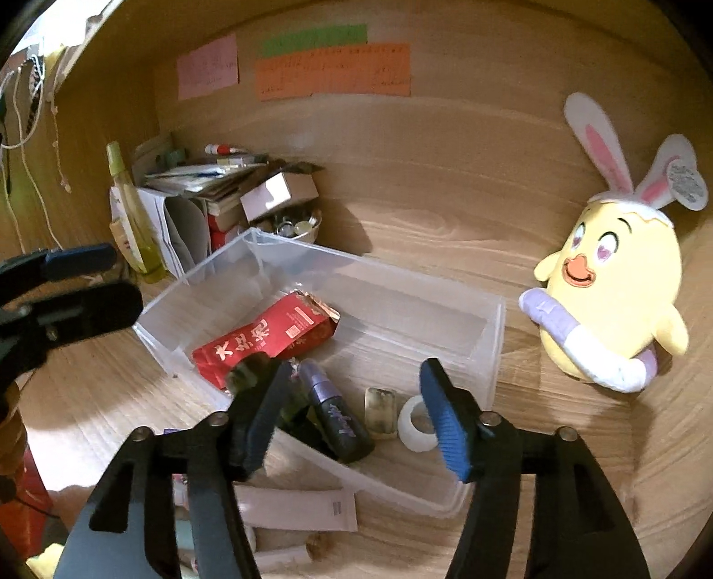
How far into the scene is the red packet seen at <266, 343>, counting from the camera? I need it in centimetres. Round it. 23 centimetres
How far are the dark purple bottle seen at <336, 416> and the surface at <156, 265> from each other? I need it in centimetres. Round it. 35 centimetres
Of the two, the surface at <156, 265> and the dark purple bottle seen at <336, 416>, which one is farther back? the surface at <156, 265>
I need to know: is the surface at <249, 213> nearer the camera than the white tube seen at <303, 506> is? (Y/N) N
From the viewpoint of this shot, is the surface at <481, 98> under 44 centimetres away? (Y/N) Y
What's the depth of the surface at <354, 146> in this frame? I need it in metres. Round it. 0.31 metres
